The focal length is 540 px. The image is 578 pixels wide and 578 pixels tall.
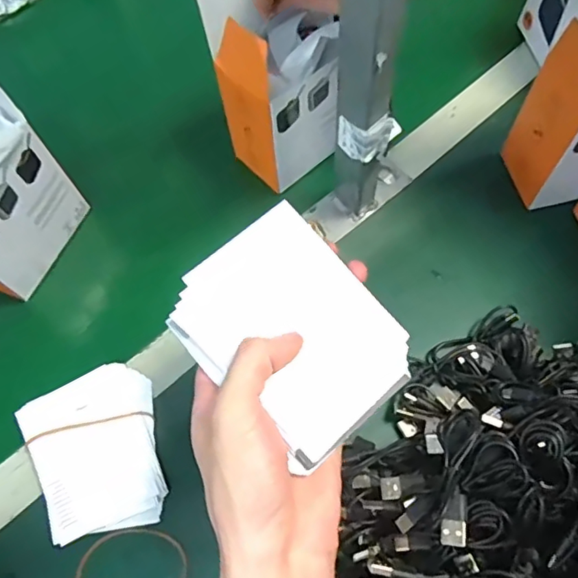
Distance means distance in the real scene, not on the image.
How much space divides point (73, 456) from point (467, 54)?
0.673 m

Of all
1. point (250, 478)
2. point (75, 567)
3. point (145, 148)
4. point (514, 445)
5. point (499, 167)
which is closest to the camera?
point (250, 478)

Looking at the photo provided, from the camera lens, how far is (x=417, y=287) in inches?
17.21

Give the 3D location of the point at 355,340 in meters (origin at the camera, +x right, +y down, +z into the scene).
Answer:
(0.035, 0.027, 0.284)

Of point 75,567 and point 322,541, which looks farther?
point 75,567

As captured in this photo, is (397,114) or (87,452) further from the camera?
(397,114)

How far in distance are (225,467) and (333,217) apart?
10.65 inches

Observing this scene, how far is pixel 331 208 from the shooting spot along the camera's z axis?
0.463 meters

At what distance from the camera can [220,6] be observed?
36.6 centimetres

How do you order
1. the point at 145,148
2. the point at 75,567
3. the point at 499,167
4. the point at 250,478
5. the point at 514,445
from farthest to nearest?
the point at 145,148, the point at 499,167, the point at 75,567, the point at 514,445, the point at 250,478

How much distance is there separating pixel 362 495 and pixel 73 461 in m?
0.199

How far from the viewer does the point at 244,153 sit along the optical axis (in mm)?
473

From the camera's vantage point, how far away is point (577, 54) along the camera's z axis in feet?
1.142

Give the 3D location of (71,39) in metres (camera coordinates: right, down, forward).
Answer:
(-0.263, -0.301, 0.657)

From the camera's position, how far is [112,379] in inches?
15.94

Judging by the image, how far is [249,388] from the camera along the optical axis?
0.809ft

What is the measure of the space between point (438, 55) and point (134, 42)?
0.404m

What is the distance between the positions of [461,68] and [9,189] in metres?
0.607

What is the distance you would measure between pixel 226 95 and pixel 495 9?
429mm

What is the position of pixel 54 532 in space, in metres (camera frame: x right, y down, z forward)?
(-0.154, 0.160, 0.357)

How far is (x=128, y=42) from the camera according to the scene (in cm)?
70.9

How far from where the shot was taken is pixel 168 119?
0.815m
